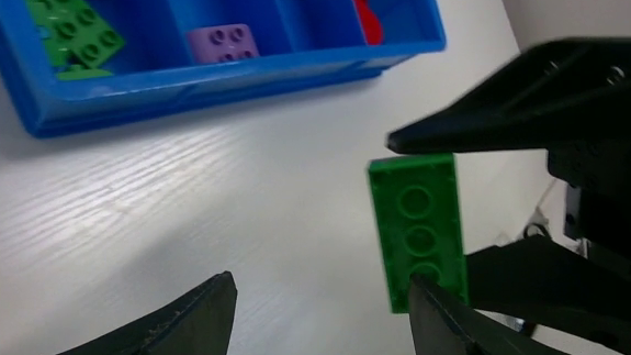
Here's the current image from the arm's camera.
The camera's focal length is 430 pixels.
[request] A hand sweeping in sideways from the left side of the frame would come level with which one first, the purple lego near (x=228, y=43) or the green lego near (x=414, y=188)?
[reply] the purple lego
[request] To widen the gap between the green lego near (x=414, y=188) and the purple lego near (x=228, y=43) by moving only the green lego near (x=414, y=188), should it be shoved right or left in the image?
[reply] right
[request] With depth measured from the camera, does `depth(the purple lego near (x=228, y=43)) < depth(the green lego near (x=414, y=188))` hold?
[reply] no
[request] With equal real widths, which would appear narrower in the image: the green lego near (x=414, y=188) or the purple lego near (x=228, y=43)?
[reply] the purple lego
